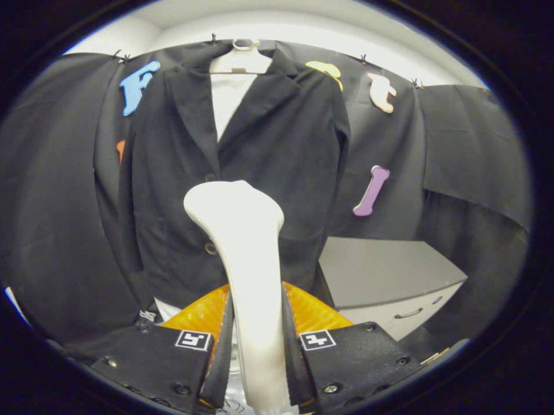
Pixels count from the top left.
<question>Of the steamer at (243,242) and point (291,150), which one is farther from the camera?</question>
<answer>point (291,150)</answer>
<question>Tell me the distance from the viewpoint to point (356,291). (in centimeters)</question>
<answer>30.7 centimeters</answer>
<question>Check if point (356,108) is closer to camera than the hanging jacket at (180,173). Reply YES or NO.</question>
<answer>NO</answer>
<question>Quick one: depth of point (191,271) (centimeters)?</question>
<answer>29.7 centimeters</answer>
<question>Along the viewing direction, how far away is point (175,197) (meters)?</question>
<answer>0.272 meters</answer>
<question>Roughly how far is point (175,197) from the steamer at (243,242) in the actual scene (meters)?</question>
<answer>0.206 meters</answer>
